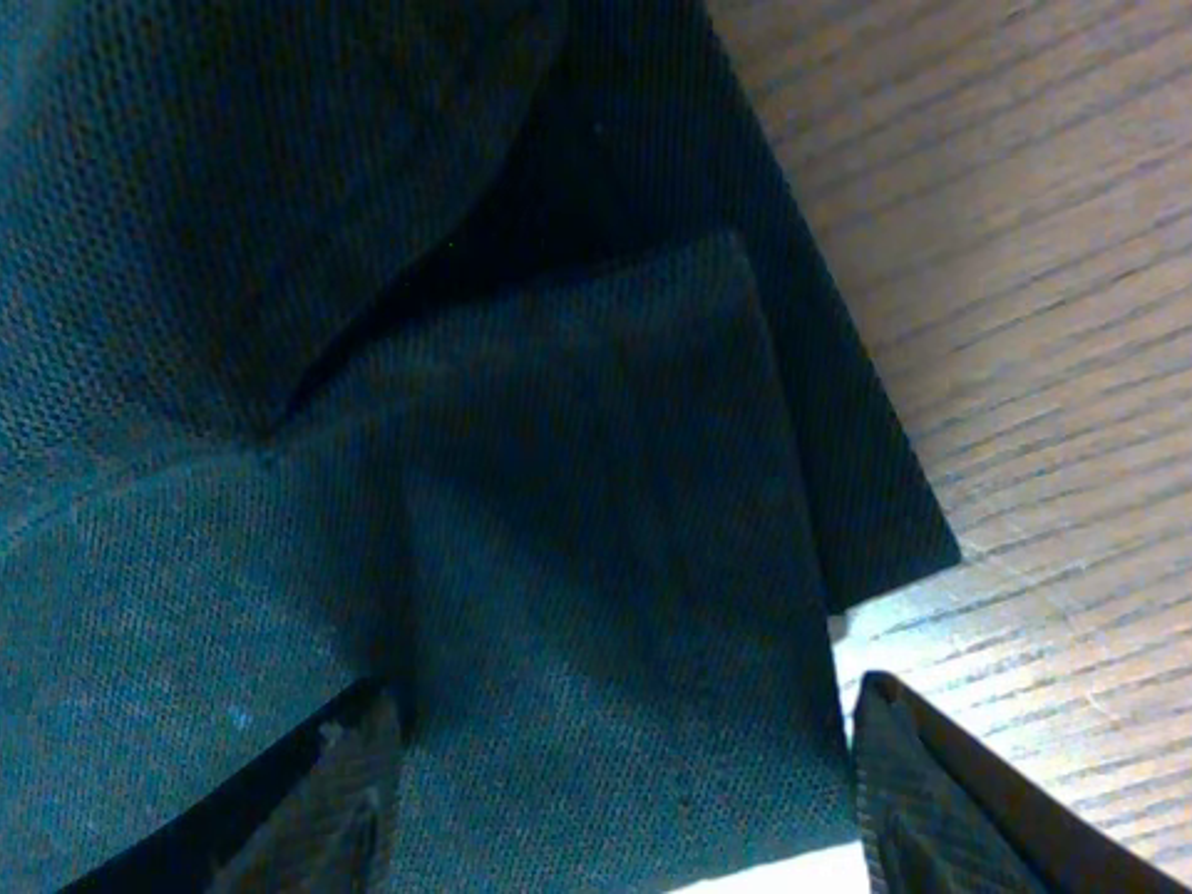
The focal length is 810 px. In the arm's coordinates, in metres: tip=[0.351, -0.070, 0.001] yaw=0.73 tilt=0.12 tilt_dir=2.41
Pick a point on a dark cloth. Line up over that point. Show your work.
Dark cloth: at (266, 460)
Spot straight below the gripper: (620, 719)
Offset right in the picture ≈ -0.040 m
Offset up in the picture ≈ 0.032 m
Picture right, in the arm's axes = (cos(yaw), sin(yaw)) = (cos(0.73), sin(0.73)) = (0.745, 0.667)
Picture up, in the arm's axes = (-sin(yaw), cos(yaw)) = (-0.667, 0.745)
Move = offset right · picture right + offset up · picture up = -0.040 · (0.745, 0.667) + 0.032 · (-0.667, 0.745) = (-0.051, -0.003) m
New position = tip + move = (0.351, -0.070) + (-0.051, -0.003) = (0.300, -0.073) m
Distance to move = √((-0.051)² + (-0.003)²) = 0.051 m
Lined up before moving (within 0.02 m)? 0.051 ≥ 0.02, so no
